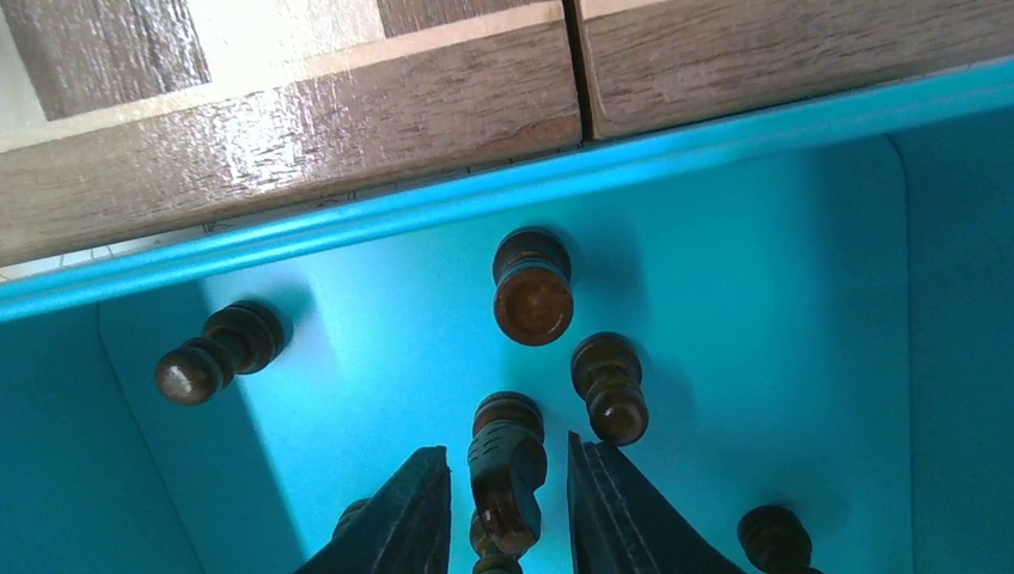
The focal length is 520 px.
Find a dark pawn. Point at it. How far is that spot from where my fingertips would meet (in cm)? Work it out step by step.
Where the fingertips would meet: pixel (519, 474), depth ≈ 9.5 cm
Dark pawn: pixel (240, 343), depth ≈ 10.8 cm
Forward = object depth − fingertip depth = 10.8 − 9.5 = 1.3 cm
Right of the fingertips ≈ -5.8 cm
Down from the fingertips ≈ -2.3 cm
Distance = √(forward² + right² + down²) = √(1.3² + (-5.8)² + (-2.3)²) = 6.4 cm
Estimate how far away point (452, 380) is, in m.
0.121
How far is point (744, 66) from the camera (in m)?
0.080
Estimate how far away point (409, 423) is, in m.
0.125
